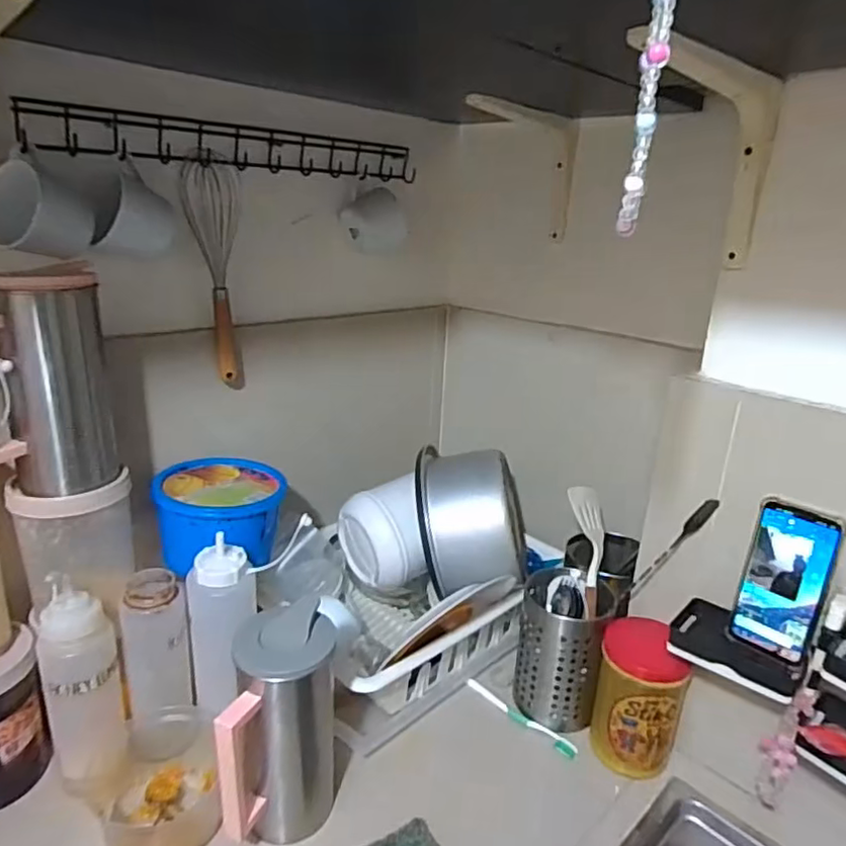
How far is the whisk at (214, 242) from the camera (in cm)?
79.9
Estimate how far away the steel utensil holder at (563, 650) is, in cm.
83.1
